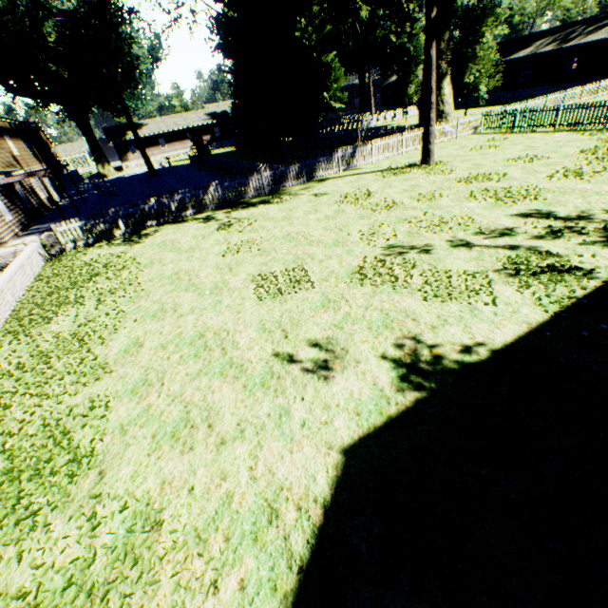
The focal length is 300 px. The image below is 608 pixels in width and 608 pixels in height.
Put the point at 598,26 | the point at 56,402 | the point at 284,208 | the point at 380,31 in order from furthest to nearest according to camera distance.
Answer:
1. the point at 380,31
2. the point at 598,26
3. the point at 284,208
4. the point at 56,402

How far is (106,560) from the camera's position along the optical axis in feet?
10.5

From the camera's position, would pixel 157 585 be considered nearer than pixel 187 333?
Yes

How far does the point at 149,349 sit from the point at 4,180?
745 inches

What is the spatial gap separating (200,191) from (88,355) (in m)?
11.3

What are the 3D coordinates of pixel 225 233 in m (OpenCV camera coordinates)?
(-3.20, -2.89, 12.43)

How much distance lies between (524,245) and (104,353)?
10.1 m

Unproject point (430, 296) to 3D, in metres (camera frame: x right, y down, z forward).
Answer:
(2.64, -0.15, 6.32)

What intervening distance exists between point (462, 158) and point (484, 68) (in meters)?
13.4

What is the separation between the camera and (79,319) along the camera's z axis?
816cm

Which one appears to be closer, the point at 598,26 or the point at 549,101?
the point at 549,101

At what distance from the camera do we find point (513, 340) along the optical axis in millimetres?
4926

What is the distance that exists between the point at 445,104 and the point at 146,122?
5157 cm

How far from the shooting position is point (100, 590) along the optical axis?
3.07 metres

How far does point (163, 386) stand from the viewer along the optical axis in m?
5.42

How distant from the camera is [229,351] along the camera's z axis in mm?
5945

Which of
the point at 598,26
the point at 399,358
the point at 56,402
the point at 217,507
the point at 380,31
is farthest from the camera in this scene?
the point at 380,31

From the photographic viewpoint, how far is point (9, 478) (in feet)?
14.0

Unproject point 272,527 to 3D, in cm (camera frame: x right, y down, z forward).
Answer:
(-34, 241, 328)

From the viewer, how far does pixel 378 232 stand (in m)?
9.74

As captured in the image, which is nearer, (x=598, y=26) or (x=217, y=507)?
(x=217, y=507)

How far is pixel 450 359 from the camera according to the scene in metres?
4.82

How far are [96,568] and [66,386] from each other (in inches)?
147
